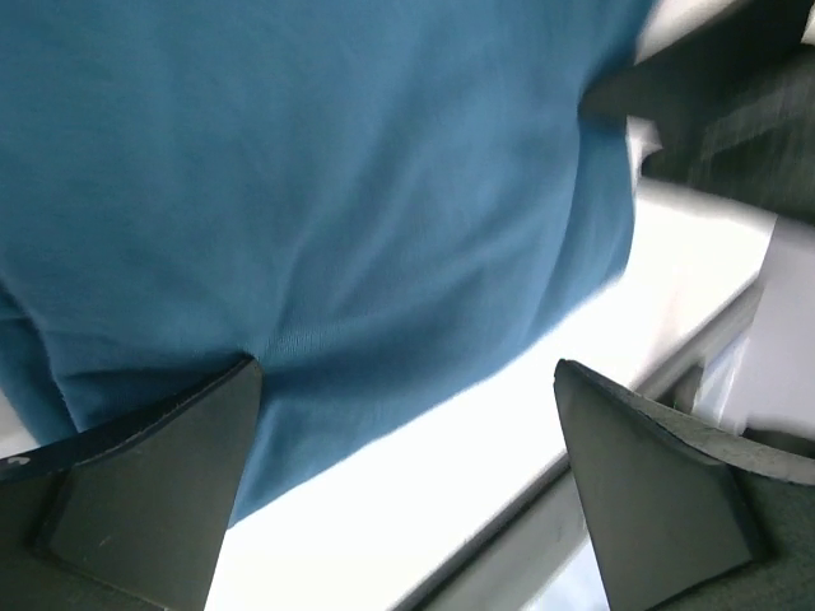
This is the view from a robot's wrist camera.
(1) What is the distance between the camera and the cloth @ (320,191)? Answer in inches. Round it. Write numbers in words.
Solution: five inches
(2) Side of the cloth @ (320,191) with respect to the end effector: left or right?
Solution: left
